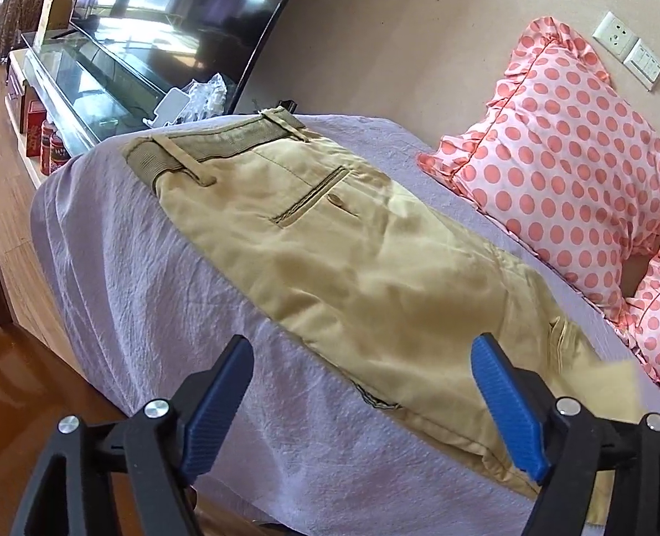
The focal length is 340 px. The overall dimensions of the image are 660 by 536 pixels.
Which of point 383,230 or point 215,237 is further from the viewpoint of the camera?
point 383,230

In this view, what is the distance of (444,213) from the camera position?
0.394 m

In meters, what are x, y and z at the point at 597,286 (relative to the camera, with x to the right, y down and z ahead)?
(0.454, 0.038, 0.452)

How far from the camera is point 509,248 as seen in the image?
0.426m

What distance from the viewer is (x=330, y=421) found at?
16.8cm

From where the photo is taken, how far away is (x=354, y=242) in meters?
0.202

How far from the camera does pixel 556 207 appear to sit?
0.445m

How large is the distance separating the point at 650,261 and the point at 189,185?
2.647 ft

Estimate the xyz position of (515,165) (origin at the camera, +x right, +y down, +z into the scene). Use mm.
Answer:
(285, -158, 453)

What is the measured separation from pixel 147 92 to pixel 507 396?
106.0 cm

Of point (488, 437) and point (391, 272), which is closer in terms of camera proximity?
point (488, 437)

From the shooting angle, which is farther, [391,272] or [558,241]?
[558,241]

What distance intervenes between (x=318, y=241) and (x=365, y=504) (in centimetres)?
18.1

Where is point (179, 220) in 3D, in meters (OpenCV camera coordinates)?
(-0.072, -0.021, 0.149)

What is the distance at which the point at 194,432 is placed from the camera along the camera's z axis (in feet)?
0.233

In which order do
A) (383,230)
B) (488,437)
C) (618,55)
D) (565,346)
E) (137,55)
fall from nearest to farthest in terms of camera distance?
1. (488,437)
2. (383,230)
3. (565,346)
4. (618,55)
5. (137,55)

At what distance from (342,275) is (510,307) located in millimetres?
161

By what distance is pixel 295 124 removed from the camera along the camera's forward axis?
0.310 metres

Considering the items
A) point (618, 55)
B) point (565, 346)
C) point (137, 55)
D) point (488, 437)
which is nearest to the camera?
point (488, 437)

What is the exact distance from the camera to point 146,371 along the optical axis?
215mm

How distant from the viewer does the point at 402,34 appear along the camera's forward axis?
0.603 meters

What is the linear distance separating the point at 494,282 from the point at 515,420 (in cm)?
19.1

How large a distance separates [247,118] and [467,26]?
574 mm
